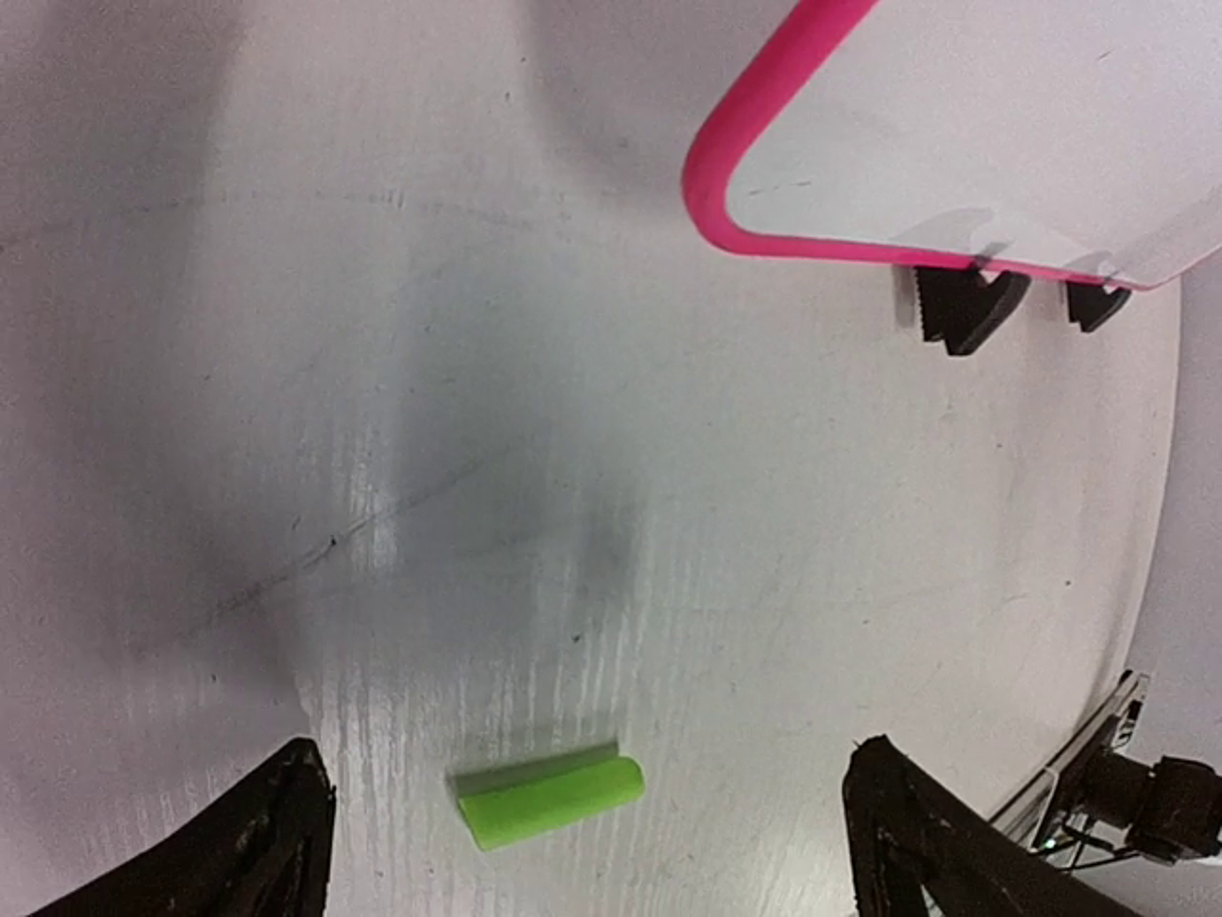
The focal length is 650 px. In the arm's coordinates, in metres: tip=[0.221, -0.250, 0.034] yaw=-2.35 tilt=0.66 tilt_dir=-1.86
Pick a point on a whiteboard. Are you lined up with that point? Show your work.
Whiteboard: at (1041, 134)
Going straight down, the gripper lands at: (494, 684)
Offset right in the picture: about 0.081 m
Offset up in the picture: about 0.110 m
Picture right, in the arm's axes = (cos(yaw), sin(yaw)) = (cos(-2.35), sin(-2.35)) = (-0.703, -0.711)
Picture up, in the arm's axes = (-sin(yaw), cos(yaw)) = (0.711, -0.703)
Move = offset right * picture right + offset up * picture up = 0.081 * (-0.703, -0.711) + 0.110 * (0.711, -0.703) = (0.021, -0.135) m
New position = tip + move = (0.221, -0.250) + (0.021, -0.135) = (0.242, -0.385) m
Length of the move = sqrt(0.021^2 + (-0.135)^2) = 0.137 m
Lined up (within 0.02 m)? 0.137 >= 0.02, so no
